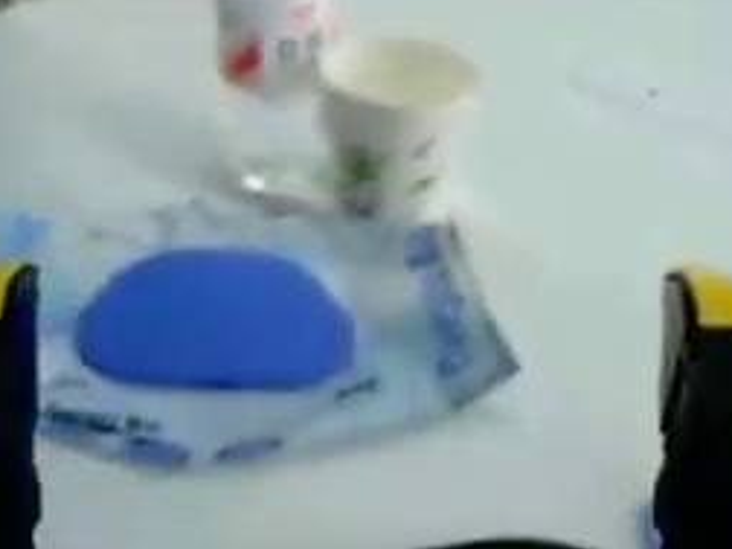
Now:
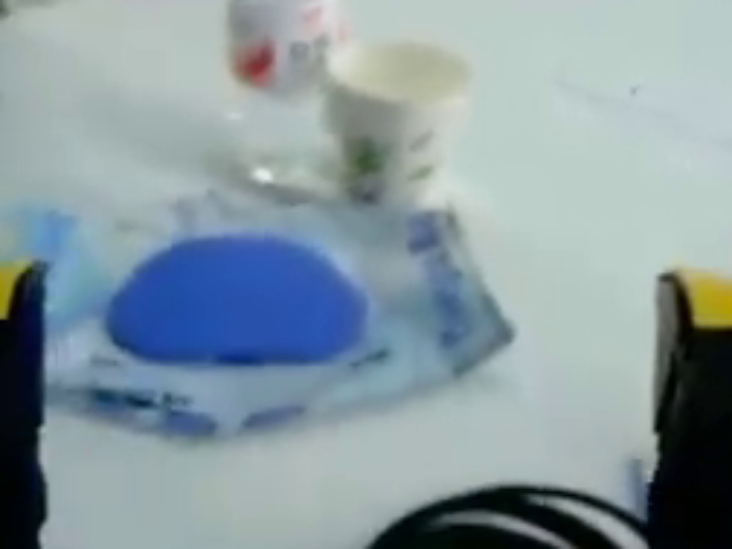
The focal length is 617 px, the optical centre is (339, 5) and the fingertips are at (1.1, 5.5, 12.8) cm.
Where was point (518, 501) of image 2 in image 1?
out of view
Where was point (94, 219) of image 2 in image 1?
[66, 225]
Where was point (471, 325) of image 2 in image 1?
[471, 354]
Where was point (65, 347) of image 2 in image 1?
[44, 357]
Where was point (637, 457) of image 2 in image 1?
[643, 500]
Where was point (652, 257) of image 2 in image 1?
[661, 262]
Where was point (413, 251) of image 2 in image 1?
[411, 267]
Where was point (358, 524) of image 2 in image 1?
out of view
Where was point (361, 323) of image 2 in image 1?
[351, 348]
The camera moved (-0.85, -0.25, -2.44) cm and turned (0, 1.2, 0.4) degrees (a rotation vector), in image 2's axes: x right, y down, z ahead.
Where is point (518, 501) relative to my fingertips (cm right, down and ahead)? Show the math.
Same point in image 1: out of view, so can't triangulate
Estimated depth ≈ 15.4 cm
Right of the camera ≈ 6.1 cm
Down from the camera ≈ 17.0 cm
From the fingertips = (right, down, depth) - fingertips = (6.1, 17.0, 15.4) - (1.1, 5.5, 12.8) = (5.0, 11.5, 2.6) cm
Would closing now pinch that exact spot? no
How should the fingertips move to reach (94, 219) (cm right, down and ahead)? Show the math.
Same point in image 1: (66, 225)
Lens distortion: too large to triangulate
Estimated depth ≈ 28.2 cm
Right of the camera ≈ -12.5 cm
Down from the camera ≈ 10.9 cm
From the fingertips = (right, down, depth) - fingertips = (-12.5, 10.9, 28.2) - (1.1, 5.5, 12.8) = (-13.6, 5.4, 15.4) cm
Would closing now pinch that exact spot? no
